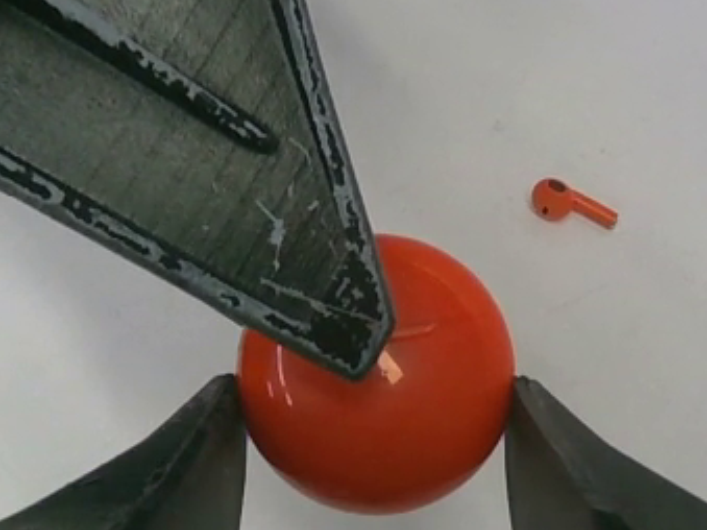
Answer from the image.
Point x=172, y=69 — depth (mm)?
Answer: 112mm
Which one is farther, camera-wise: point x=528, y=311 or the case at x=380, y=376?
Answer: Point x=528, y=311
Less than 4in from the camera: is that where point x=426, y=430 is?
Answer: No
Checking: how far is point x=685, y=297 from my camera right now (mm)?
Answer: 279mm
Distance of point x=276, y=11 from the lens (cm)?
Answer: 12cm
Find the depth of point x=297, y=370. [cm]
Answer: 14cm
